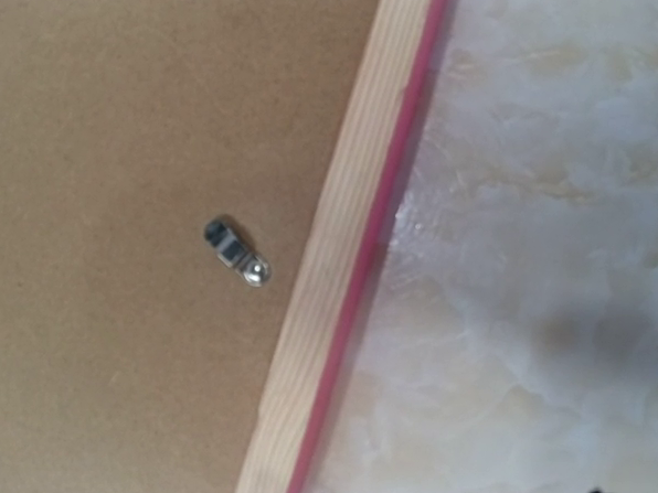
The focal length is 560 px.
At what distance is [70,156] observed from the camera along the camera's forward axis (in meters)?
0.182

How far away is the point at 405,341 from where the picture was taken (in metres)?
0.161

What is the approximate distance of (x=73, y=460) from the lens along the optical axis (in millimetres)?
176

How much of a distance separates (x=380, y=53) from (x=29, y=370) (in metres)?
0.158

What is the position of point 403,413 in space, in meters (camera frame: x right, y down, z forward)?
(0.022, 0.049, 0.160)

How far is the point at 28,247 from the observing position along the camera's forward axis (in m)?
0.184

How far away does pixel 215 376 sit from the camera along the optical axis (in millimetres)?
166

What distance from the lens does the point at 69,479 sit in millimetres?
177

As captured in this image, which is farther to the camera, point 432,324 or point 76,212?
point 76,212

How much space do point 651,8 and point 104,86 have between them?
0.177m

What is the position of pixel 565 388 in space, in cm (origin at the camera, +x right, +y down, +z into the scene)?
(6.6, 4.0, 14.8)

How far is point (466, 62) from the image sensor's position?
16.1 centimetres

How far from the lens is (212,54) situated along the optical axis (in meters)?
0.172

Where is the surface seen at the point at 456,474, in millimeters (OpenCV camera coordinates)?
(37, 66, 155)

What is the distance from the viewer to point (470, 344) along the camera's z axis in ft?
0.511

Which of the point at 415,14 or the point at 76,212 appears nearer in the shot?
the point at 415,14

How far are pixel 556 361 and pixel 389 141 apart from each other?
0.078 m

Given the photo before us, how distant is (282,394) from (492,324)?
63mm

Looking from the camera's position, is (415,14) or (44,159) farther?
(44,159)

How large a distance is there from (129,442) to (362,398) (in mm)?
78
